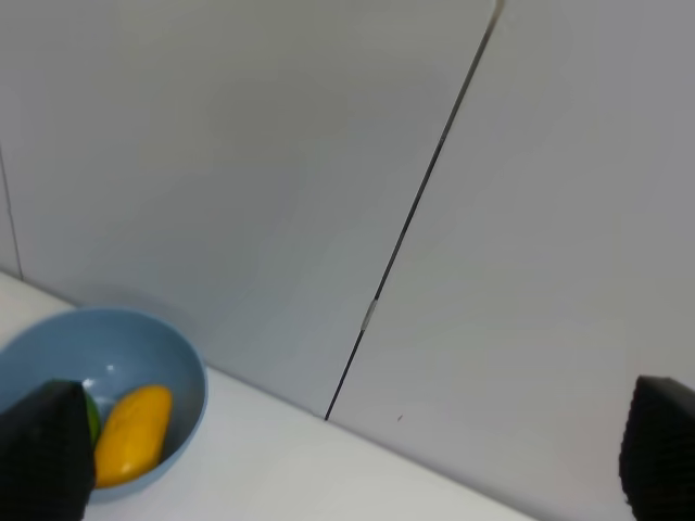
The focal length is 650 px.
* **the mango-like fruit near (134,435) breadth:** 5.6 cm
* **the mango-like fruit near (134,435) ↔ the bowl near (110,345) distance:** 12.1 cm
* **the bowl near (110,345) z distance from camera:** 69.1 cm
